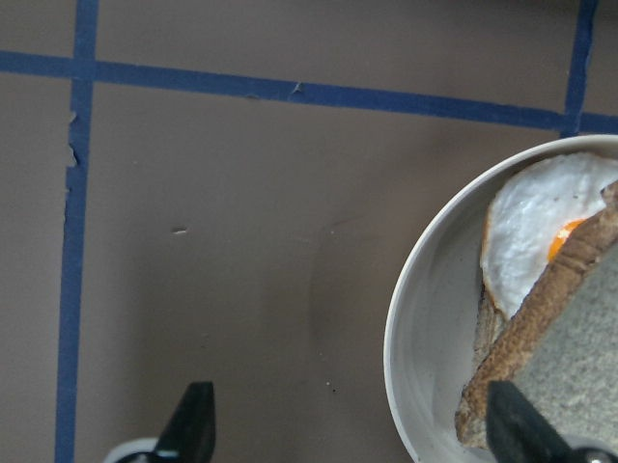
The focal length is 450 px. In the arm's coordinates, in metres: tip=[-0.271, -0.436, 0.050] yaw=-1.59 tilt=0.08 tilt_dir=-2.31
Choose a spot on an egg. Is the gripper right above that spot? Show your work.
Egg: at (547, 198)
Spot straight below the gripper: (328, 326)
Error right in the picture ≈ 0.096 m
Error up in the picture ≈ 0.065 m
Picture right, in the arm's axes = (cos(yaw), sin(yaw)) = (cos(-1.59), sin(-1.59)) = (-0.019, -1.000)
Picture up, in the arm's axes = (-sin(yaw), cos(yaw)) = (1.000, -0.019)
Move = error right × picture right + error up × picture up = 0.096 × (-0.019, -1.000) + 0.065 × (1.000, -0.019) = (0.063, -0.097) m
Target = tip + move = (-0.271, -0.436) + (0.063, -0.097) = (-0.208, -0.533) m
Length of the move = √(0.063² + (-0.097)²) = 0.116 m
Lined up (within 0.02 m)? 0.116 ≥ 0.02, so no
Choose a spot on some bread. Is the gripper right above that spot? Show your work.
Bread: at (556, 349)
Spot straight below the gripper: (328, 326)
Error right in the picture ≈ 0.091 m
Error up in the picture ≈ 0.004 m
Picture right, in the arm's axes = (cos(yaw), sin(yaw)) = (cos(-1.59), sin(-1.59)) = (-0.019, -1.000)
Picture up, in the arm's axes = (-sin(yaw), cos(yaw)) = (1.000, -0.019)
Move = error right × picture right + error up × picture up = 0.091 × (-0.019, -1.000) + 0.004 × (1.000, -0.019) = (0.002, -0.091) m
Target = tip + move = (-0.271, -0.436) + (0.002, -0.091) = (-0.269, -0.527) m
Length of the move = √(0.002² + (-0.091)²) = 0.091 m
Lined up (within 0.02 m)? 0.091 ≥ 0.02, so no
